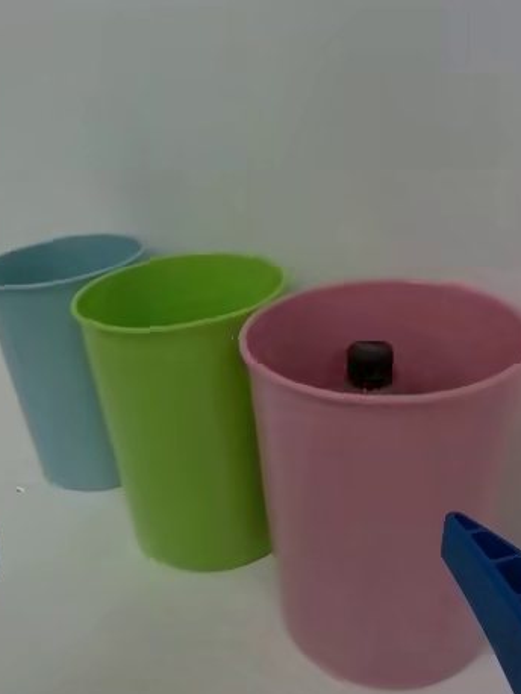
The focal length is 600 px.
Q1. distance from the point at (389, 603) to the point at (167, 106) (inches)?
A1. Approx. 17.2 inches

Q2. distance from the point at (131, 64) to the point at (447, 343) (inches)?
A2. Approx. 14.8 inches

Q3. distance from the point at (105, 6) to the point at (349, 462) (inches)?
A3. Approx. 18.5 inches

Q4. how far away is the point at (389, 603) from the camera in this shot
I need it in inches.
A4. Approx. 13.6 inches

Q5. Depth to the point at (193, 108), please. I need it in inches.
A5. Approx. 20.3 inches

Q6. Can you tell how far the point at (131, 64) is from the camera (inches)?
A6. Approx. 21.4 inches

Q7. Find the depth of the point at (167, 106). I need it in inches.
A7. Approx. 21.0 inches

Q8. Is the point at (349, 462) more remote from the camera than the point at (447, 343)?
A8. No

